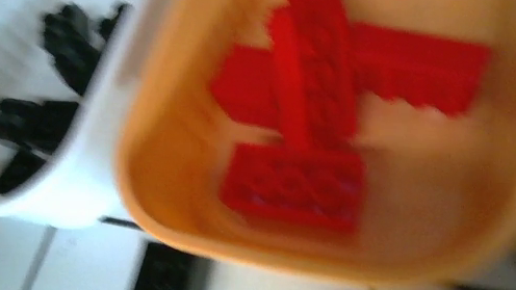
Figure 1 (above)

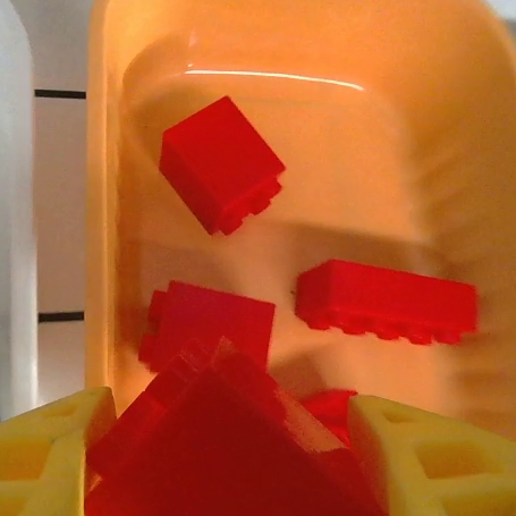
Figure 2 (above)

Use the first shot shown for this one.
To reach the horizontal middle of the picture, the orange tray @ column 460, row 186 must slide left.
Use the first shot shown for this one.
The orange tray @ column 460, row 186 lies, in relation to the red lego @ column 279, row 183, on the right side of it in the image.
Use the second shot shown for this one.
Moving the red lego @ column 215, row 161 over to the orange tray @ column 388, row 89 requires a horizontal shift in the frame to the right.
